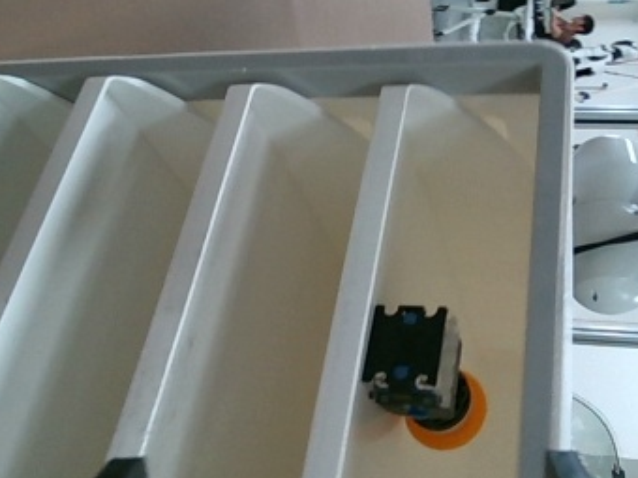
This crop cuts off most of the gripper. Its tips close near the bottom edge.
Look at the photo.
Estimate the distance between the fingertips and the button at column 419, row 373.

It's 0.100 meters.

